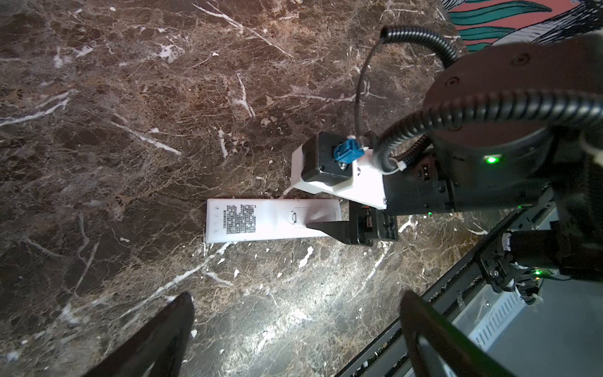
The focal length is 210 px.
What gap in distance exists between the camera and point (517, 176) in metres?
0.117

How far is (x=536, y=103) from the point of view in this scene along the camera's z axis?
0.088 metres

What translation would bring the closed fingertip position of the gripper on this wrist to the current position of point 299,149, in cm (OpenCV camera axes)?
(0.4, -7.6, 8.2)

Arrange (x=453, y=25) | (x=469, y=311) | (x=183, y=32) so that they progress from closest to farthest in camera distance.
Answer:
(x=183, y=32)
(x=469, y=311)
(x=453, y=25)

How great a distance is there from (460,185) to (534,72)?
0.079 metres

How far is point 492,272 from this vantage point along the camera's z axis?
0.381 metres

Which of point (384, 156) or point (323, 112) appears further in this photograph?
point (323, 112)

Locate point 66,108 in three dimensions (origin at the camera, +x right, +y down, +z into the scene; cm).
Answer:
(-26.3, -7.9, 24.3)

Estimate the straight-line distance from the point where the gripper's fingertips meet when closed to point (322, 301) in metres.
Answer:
0.219

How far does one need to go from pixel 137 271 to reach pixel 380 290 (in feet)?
1.040

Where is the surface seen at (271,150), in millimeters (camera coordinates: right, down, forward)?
(-35, -43, 313)

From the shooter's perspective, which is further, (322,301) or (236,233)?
(322,301)

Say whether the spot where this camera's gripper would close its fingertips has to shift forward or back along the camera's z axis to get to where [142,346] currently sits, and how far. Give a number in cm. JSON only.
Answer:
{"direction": "back", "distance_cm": 2.9}

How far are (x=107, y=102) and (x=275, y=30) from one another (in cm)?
27.1

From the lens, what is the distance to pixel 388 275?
327 mm

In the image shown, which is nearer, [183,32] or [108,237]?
[108,237]

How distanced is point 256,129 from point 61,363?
0.303m

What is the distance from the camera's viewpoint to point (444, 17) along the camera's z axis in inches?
22.08

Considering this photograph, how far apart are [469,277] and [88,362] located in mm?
536

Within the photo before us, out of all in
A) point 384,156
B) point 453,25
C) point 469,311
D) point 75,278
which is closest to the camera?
point 384,156

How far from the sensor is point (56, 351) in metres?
0.196

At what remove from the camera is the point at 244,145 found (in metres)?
0.301

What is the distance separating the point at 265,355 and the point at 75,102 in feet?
1.169

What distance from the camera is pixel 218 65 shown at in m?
0.318

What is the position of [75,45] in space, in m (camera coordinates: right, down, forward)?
(-0.272, -0.158, 0.261)

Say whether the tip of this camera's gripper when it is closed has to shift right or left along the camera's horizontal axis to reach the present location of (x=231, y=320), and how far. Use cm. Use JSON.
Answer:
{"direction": "left", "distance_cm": 7.3}

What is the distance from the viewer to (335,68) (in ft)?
1.290
